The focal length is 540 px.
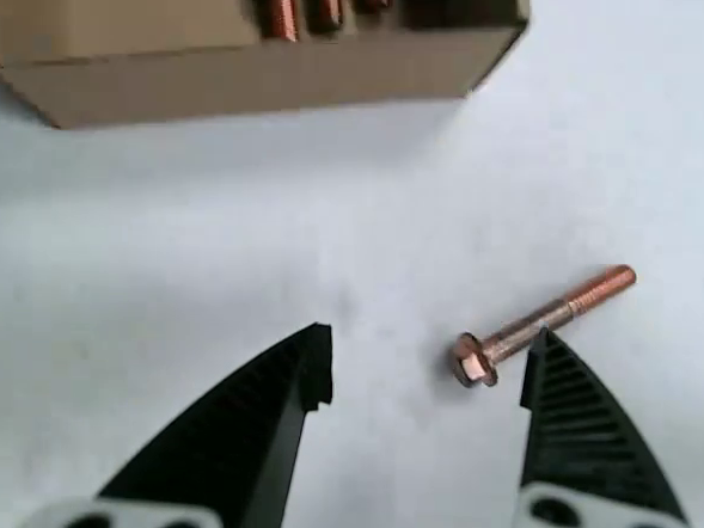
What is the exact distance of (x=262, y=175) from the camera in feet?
0.642

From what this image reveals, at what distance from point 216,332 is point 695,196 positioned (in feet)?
0.612

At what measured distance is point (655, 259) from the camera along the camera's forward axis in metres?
0.203

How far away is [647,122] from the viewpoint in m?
0.209

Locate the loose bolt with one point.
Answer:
(537,324)

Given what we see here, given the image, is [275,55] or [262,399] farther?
[275,55]

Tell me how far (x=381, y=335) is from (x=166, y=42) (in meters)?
0.132

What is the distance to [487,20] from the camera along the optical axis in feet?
0.572

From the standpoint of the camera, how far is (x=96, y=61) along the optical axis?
0.148 m

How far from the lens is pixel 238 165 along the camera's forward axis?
0.641 ft

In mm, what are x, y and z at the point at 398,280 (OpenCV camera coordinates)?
(17, 6, 195)

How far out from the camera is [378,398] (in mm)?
190

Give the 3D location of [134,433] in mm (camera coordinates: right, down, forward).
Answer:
(-73, 57, 183)

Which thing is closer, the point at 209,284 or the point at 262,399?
the point at 262,399

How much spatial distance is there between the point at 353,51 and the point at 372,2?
0.172ft

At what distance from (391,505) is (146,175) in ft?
0.472

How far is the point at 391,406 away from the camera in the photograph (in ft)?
0.622
